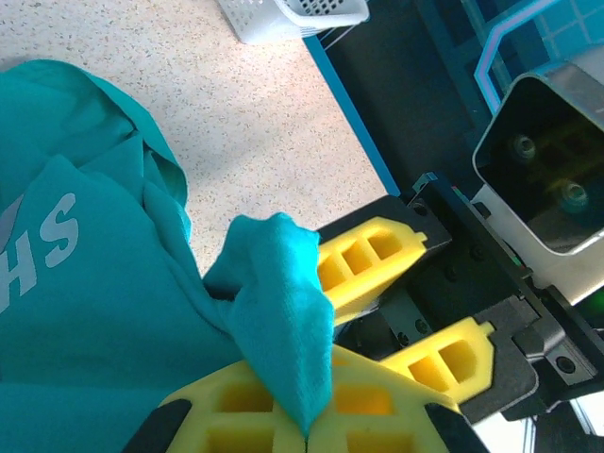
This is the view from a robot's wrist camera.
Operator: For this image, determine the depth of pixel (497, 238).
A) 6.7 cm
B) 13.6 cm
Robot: B)
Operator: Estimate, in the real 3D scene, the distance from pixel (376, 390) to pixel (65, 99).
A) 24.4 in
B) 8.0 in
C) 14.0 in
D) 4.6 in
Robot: C)
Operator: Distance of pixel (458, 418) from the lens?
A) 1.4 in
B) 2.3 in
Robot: B)
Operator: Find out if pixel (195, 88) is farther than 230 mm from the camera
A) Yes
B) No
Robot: A)
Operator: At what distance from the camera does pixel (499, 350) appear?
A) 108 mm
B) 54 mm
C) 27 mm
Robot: A)
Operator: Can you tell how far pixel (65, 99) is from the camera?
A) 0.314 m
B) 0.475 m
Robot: A)
